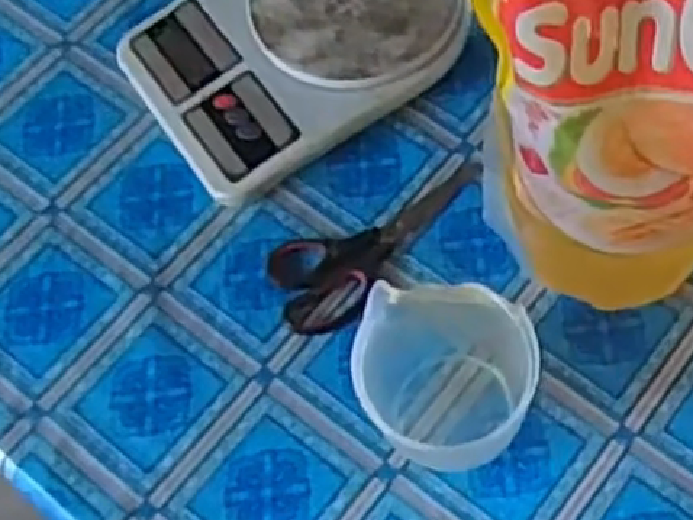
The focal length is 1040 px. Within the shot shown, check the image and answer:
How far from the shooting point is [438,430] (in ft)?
1.935

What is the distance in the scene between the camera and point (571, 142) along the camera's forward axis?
0.483 m

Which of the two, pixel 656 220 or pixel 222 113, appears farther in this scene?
pixel 222 113

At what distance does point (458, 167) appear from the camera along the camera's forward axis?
0.669m

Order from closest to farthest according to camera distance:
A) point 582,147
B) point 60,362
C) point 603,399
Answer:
point 582,147
point 603,399
point 60,362

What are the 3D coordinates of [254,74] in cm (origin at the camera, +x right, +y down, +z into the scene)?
(-6.0, -12.3, 69.6)

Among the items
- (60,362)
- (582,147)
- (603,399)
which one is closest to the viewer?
(582,147)

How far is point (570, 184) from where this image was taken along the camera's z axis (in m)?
0.506

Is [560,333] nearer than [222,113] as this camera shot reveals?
Yes

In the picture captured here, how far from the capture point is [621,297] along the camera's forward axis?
60.9 cm

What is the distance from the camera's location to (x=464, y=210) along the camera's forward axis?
2.156ft

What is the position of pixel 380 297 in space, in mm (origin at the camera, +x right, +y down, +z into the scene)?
(19, 20, 549)

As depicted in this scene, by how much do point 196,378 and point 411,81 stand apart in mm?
234

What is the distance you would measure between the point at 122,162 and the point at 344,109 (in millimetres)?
156

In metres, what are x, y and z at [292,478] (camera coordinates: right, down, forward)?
(-0.030, 0.125, 0.599)

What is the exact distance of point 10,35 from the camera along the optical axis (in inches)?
30.09

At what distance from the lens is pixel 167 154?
0.704 meters

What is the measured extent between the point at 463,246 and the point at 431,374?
88mm

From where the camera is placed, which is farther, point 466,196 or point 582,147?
point 466,196

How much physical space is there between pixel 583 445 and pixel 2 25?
19.75 inches

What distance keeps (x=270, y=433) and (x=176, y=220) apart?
0.522ft

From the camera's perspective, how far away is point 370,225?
0.664 meters

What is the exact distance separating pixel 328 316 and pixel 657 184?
0.227m
